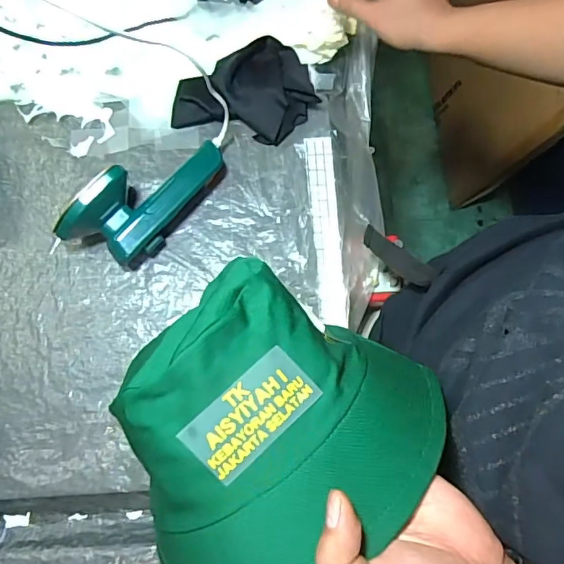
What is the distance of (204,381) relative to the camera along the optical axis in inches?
10.05

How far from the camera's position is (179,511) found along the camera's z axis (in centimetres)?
25.1

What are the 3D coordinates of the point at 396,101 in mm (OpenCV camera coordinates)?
(364, -572, 1551)

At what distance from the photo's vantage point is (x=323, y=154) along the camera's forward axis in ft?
1.92

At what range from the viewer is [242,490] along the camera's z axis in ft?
0.81

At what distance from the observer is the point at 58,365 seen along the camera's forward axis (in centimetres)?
52.3

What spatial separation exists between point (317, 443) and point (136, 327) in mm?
331

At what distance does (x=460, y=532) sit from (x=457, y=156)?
137.5 cm

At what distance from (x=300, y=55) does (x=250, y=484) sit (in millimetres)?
540

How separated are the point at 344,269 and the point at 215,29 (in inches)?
13.67

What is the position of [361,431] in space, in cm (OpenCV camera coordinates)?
(4.3, 8.1, 26.5)

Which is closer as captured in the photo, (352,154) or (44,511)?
(44,511)

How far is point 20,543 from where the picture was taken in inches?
19.00

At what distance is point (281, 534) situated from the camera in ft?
0.79

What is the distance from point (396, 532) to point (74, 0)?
0.64 meters

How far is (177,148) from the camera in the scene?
58.9 cm

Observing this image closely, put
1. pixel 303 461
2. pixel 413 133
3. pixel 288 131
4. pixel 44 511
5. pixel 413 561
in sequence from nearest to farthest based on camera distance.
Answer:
pixel 413 561, pixel 303 461, pixel 44 511, pixel 288 131, pixel 413 133

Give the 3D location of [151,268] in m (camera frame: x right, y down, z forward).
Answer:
(-0.147, -0.015, 0.551)

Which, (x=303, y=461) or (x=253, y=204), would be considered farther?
(x=253, y=204)

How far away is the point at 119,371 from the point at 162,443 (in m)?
0.29

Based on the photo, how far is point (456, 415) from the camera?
0.31 meters

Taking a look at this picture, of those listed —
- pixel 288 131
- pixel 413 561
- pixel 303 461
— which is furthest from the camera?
pixel 288 131

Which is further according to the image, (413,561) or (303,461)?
(303,461)
